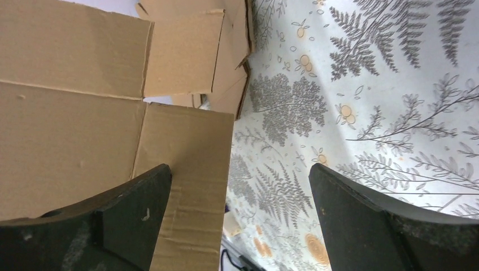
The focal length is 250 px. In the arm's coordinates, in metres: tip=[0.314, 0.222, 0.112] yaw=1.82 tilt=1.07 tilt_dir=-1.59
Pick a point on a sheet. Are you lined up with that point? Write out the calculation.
Sheet: at (361, 105)
Where the gripper would land if lowered straight down: (358, 121)
Offset right in the image ≈ -0.001 m
Offset up in the image ≈ 0.013 m
Image right, in the arm's axes = (cos(yaw), sin(yaw)) = (cos(1.82), sin(1.82)) = (-0.247, 0.969)
Image up, in the arm's axes = (-sin(yaw), cos(yaw)) = (-0.969, -0.247)
Move = offset right * image right + offset up * image up = -0.001 * (-0.247, 0.969) + 0.013 * (-0.969, -0.247) = (-0.012, -0.004) m
Goal = tip + move = (0.314, 0.222) + (-0.012, -0.004) = (0.302, 0.218) m
Distance to move = sqrt((-0.012)^2 + (-0.004)^2) = 0.013 m
Lined up (within 0.02 m)? 0.013 < 0.02, so yes
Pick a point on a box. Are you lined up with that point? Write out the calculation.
Box: at (88, 58)
Where the gripper would land if lowered straight down: (358, 121)
Offset right in the image ≈ -0.083 m
Offset up in the image ≈ 0.054 m
Image right, in the arm's axes = (cos(yaw), sin(yaw)) = (cos(1.82), sin(1.82)) = (-0.247, 0.969)
Image up, in the arm's axes = (-sin(yaw), cos(yaw)) = (-0.969, -0.247)
Move = offset right * image right + offset up * image up = -0.083 * (-0.247, 0.969) + 0.054 * (-0.969, -0.247) = (-0.032, -0.094) m
Goal = tip + move = (0.314, 0.222) + (-0.032, -0.094) = (0.282, 0.128) m
Distance to move = sqrt((-0.032)^2 + (-0.094)^2) = 0.099 m
Lined up (within 0.02 m)? 0.099 >= 0.02, so no
